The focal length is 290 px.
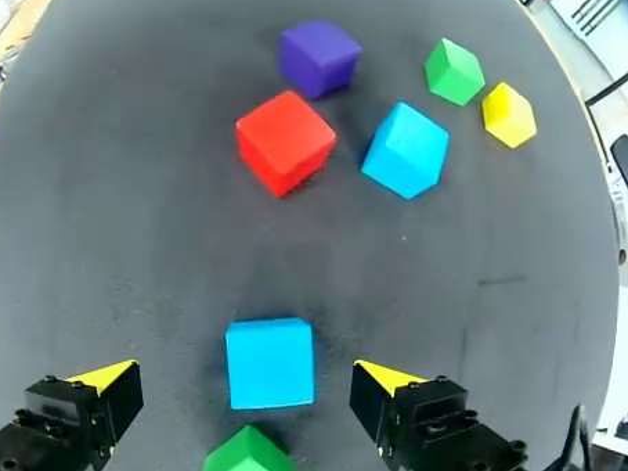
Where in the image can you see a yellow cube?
(509, 112)

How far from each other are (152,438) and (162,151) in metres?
0.15

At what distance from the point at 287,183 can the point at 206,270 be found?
5.2cm

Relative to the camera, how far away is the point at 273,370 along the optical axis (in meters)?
0.09

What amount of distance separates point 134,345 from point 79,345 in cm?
3.3

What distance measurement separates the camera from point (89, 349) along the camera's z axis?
0.10m

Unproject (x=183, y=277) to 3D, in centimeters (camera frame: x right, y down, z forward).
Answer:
(-5.8, 1.9, 12.0)

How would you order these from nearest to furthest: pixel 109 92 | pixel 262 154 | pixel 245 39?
pixel 262 154 < pixel 109 92 < pixel 245 39

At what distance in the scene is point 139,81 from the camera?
0.13m

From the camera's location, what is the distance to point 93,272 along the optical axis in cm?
11.1

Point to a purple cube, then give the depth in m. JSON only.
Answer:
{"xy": [320, 57], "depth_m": 0.122}

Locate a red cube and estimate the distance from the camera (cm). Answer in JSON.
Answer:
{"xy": [285, 144], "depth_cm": 10.9}

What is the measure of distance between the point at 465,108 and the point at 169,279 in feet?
0.71

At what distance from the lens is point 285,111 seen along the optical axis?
112 millimetres

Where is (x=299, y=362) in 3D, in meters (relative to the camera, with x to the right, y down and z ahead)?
(-0.004, 0.044, 0.095)

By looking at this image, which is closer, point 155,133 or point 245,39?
point 155,133

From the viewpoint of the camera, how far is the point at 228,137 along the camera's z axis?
13.7 cm

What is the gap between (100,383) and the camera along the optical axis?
62mm

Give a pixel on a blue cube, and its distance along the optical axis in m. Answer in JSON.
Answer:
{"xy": [271, 363], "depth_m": 0.093}

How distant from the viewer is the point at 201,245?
12.5 cm

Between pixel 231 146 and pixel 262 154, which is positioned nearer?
pixel 262 154
